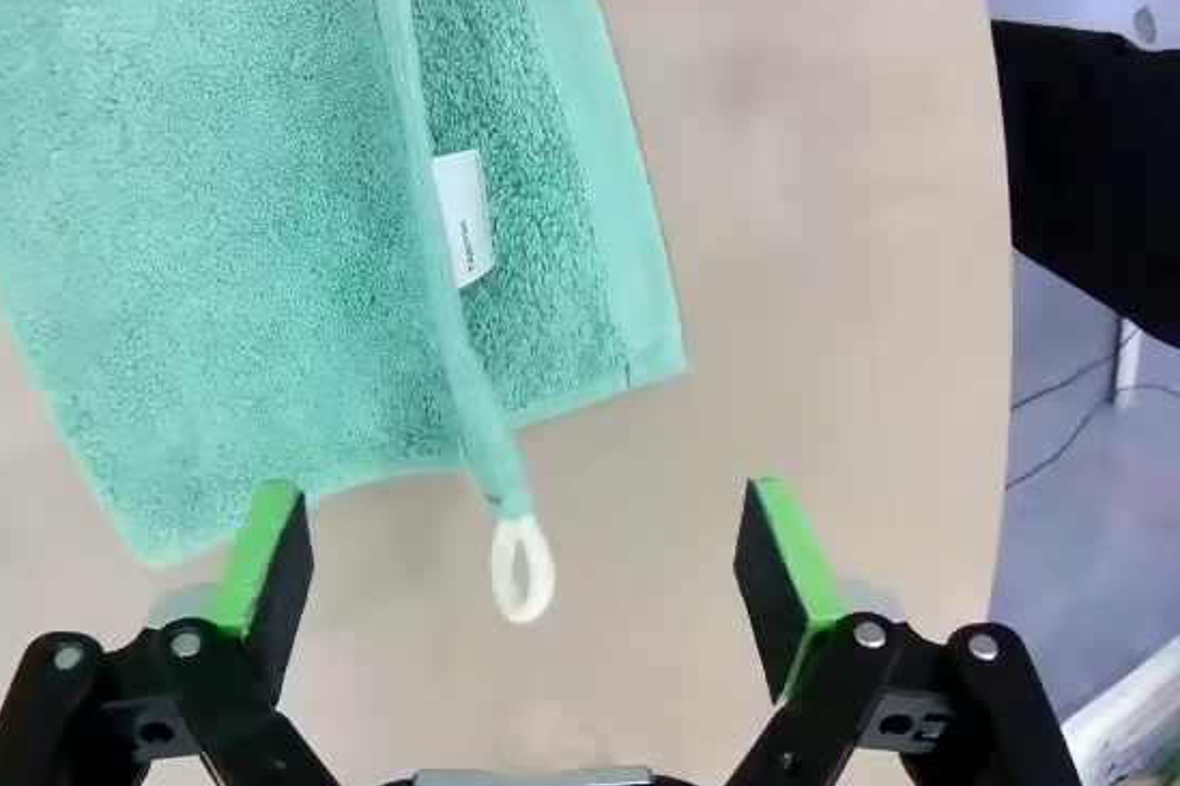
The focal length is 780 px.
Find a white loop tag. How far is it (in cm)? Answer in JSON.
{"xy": [523, 533], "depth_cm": 23.3}
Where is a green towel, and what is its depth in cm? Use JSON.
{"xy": [203, 7], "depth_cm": 18.0}
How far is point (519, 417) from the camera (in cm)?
22.4
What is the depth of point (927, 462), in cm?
25.3
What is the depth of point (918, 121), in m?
0.213
